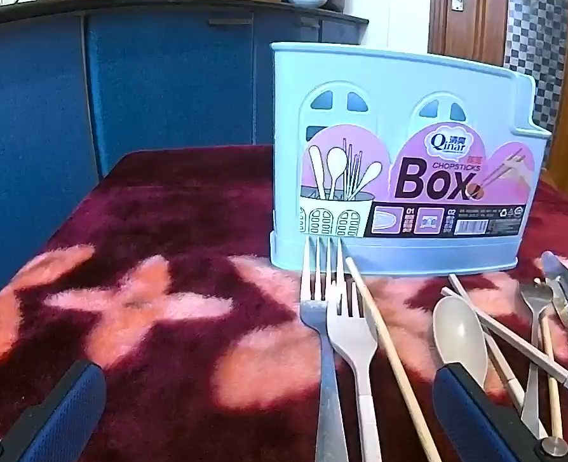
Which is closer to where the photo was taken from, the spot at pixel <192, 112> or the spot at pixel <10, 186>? the spot at pixel <10, 186>
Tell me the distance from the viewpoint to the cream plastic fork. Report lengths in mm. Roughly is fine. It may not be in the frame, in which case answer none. around 129 millimetres
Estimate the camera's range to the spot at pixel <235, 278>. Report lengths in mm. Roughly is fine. around 239 millimetres
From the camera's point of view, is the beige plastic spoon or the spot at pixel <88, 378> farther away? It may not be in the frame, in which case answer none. the beige plastic spoon
